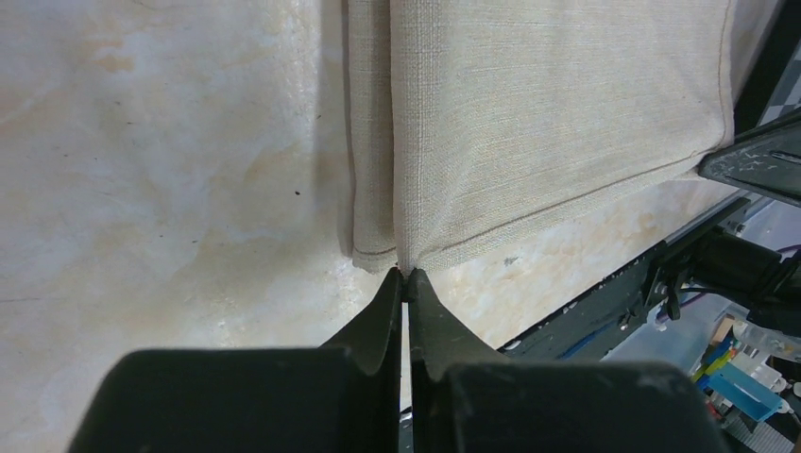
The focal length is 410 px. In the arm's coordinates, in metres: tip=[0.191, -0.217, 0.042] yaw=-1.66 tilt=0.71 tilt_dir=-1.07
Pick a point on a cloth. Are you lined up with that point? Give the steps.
Cloth: pixel (560, 99)
Where the gripper would land, going straight down: (381, 258)
Error right in the picture ≈ 0.100 m
Error up in the picture ≈ 0.050 m
Picture right, in the arm's axes = (cos(yaw), sin(yaw)) = (cos(-1.66), sin(-1.66)) = (-0.089, -0.996)
Picture up, in the arm's axes = (-sin(yaw), cos(yaw)) = (0.996, -0.089)
Move = error right × picture right + error up × picture up = 0.100 × (-0.089, -0.996) + 0.050 × (0.996, -0.089) = (0.041, -0.104) m
Goal = tip + move = (0.191, -0.217) + (0.041, -0.104) = (0.232, -0.321) m
Length of the move = √(0.041² + (-0.104)²) = 0.112 m
Lined up (within 0.02 m)? 0.112 ≥ 0.02, so no
